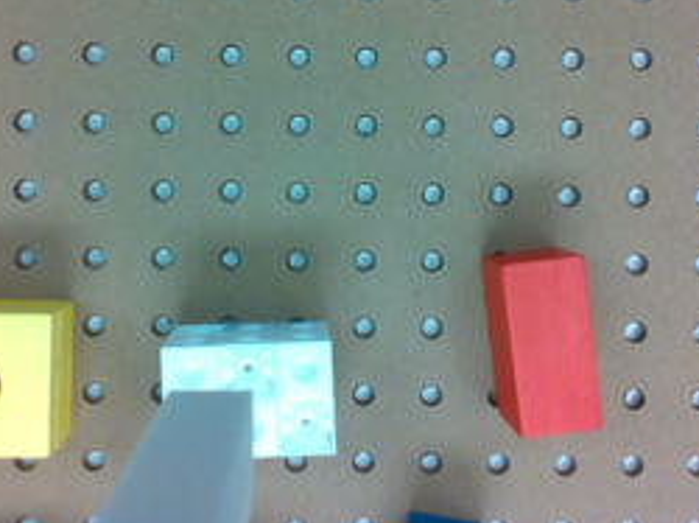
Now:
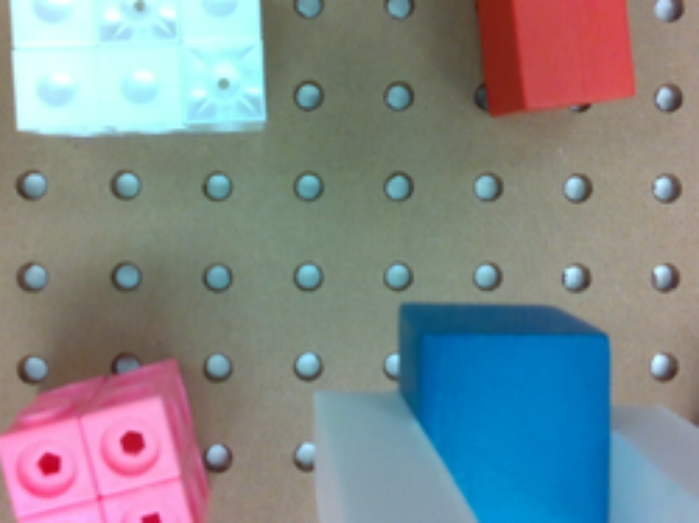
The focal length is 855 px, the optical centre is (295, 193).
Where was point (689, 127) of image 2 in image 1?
[649, 420]
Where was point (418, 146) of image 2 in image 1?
[445, 433]
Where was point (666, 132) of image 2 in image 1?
[632, 425]
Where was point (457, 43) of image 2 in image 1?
[474, 357]
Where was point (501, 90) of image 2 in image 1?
[506, 404]
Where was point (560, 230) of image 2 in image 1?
[552, 497]
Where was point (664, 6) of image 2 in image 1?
[632, 329]
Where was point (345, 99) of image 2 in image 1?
[390, 398]
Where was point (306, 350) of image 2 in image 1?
out of view
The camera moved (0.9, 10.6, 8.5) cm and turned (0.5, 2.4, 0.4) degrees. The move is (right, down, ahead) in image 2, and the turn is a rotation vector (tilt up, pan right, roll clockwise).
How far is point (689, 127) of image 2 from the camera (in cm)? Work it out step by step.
Match in image 1: (649, 420)
Lens distortion: small
With the camera's turn undone = (649, 420) rotated by (-0.5, -2.4, -0.4) degrees = (610, 422)
Disparity in y = 422 - 127 = 295 px
Pixels from centre = 422 - 193 = 229 px
Depth = (focal length × move down - pixels from centre × move ahead) / disparity = (855 × 10.6 - 229 × 8.5) / 295 = (9063 - 1946.5) / 295 = 7116.5 / 295 = 24.1 cm
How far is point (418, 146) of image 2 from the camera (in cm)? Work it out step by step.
Match in image 1: (445, 433)
Lens distortion: small
With the camera's turn undone = (445, 433) rotated by (-0.5, -2.4, -0.4) degrees = (410, 439)
Disparity in y = 439 - 146 = 293 px
Pixels from centre = 439 - 193 = 246 px
Depth = (focal length × move down - pixels from centre × move ahead) / disparity = (855 × 10.6 - 246 × 8.5) / 293 = (9063 - 2091) / 293 = 6972 / 293 = 23.8 cm
